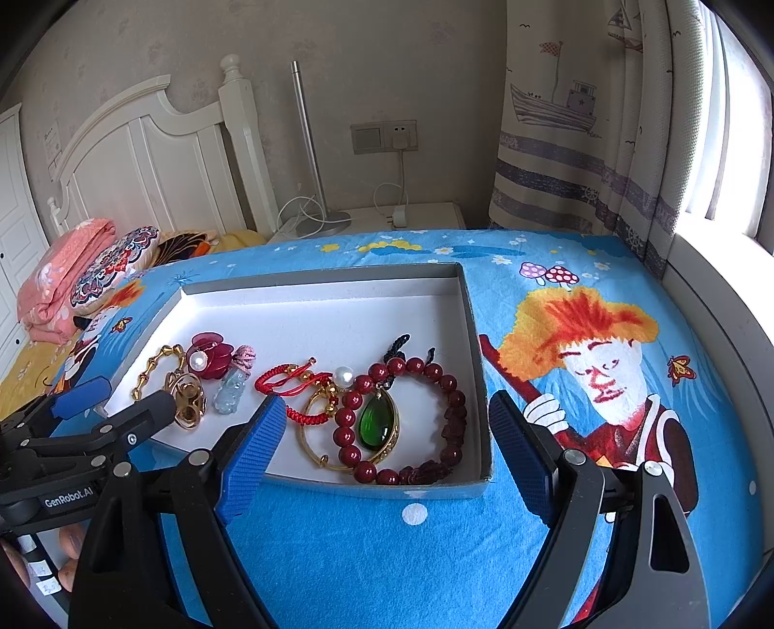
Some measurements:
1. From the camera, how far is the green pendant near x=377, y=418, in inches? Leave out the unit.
6.4
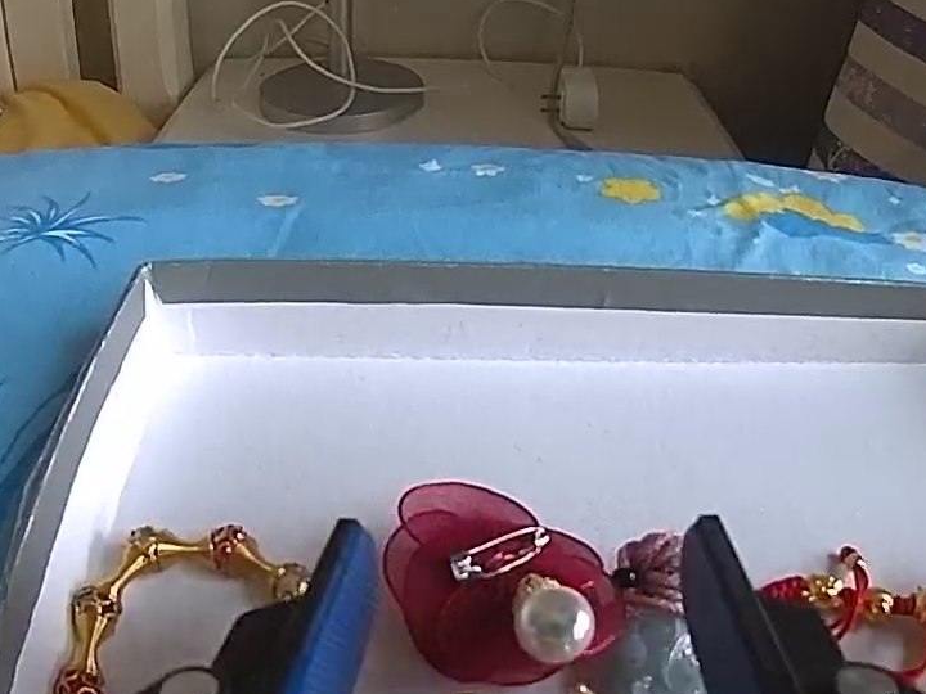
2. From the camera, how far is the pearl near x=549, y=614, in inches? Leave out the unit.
5.1
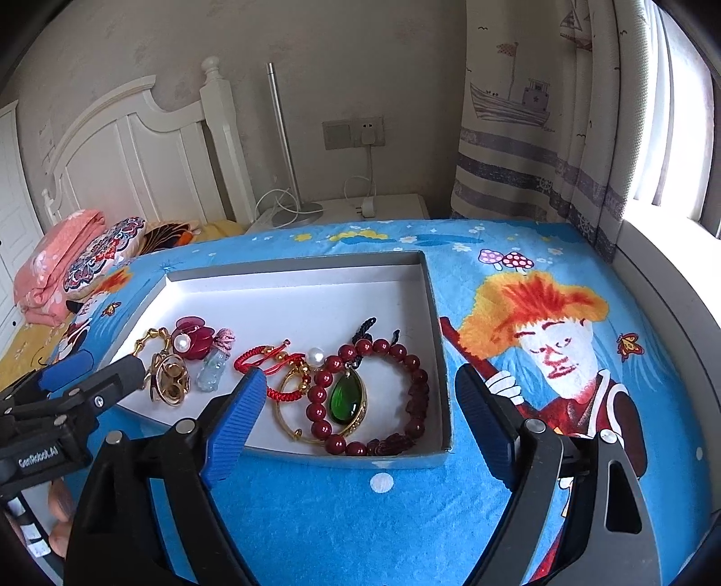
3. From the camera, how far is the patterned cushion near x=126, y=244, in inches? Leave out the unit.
23.2
